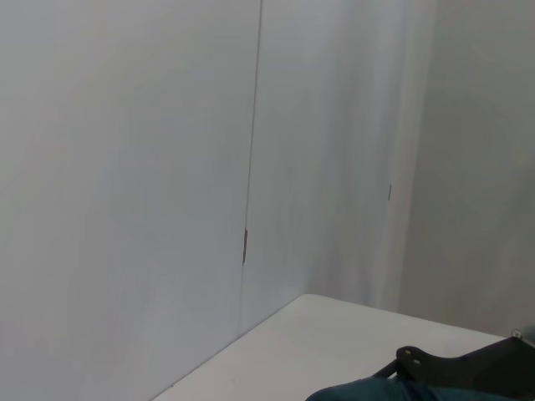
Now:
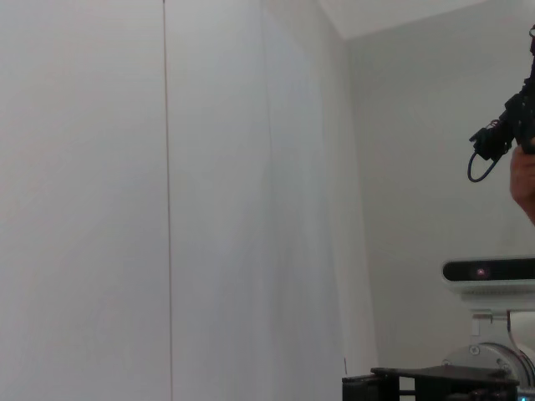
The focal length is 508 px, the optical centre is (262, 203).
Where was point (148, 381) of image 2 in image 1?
[227, 202]
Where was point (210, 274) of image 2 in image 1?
[292, 90]
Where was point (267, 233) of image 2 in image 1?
[351, 45]
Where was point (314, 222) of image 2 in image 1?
[393, 37]
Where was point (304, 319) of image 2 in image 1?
[365, 146]
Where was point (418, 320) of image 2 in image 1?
[466, 156]
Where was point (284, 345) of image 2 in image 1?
[344, 171]
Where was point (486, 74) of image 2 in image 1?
out of view
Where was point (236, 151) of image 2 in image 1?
out of view
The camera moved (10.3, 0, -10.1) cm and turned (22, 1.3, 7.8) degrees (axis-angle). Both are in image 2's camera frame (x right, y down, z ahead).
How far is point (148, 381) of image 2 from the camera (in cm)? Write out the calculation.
In image 1: (227, 202)
Lens distortion: small
Without the rotation = (227, 202) rotated by (-22, -1.3, -7.8) degrees = (226, 413)
Parallax in x = 226 − 148 = 78 px
Pixels from centre = 226 − 262 = -36 px
Depth = (focal length × move right − pixels from centre × move ahead) ÷ parallax = (508 × 10.3 − (-36) × (-10.1)) ÷ 78 = (5232.4 − 363.6) ÷ 78 = 4868.8 ÷ 78 = 62.4 cm
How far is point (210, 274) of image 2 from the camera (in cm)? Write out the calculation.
In image 1: (292, 90)
Lens distortion: small
Without the rotation = (292, 90) rotated by (-22, -1.3, -7.8) degrees = (278, 285)
Parallax in x = 278 − 210 = 68 px
Pixels from centre = 278 − 262 = 16 px
Depth = (focal length × move right − pixels from centre × move ahead) ÷ parallax = (508 × 10.3 − 16 × (-10.1)) ÷ 68 = (5232.4 − (-161.6)) ÷ 68 = 5394 ÷ 68 = 79.3 cm
